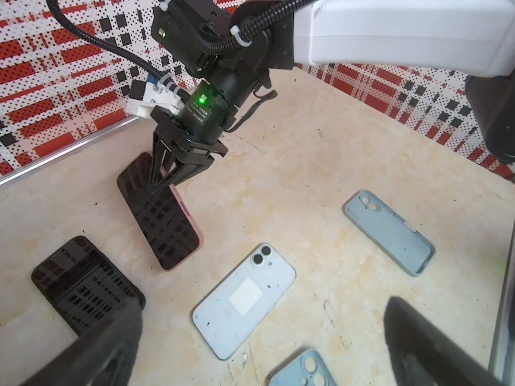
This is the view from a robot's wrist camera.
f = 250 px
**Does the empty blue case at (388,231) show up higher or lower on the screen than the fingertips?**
higher

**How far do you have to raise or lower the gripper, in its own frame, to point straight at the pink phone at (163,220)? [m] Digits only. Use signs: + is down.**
0.146

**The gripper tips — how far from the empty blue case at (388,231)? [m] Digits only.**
0.409

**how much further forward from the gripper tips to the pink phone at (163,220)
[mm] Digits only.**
248

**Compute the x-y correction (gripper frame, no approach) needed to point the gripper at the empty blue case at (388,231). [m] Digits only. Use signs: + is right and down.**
(0.223, 0.196)

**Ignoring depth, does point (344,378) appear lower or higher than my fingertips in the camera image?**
lower

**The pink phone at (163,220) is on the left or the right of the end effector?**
left

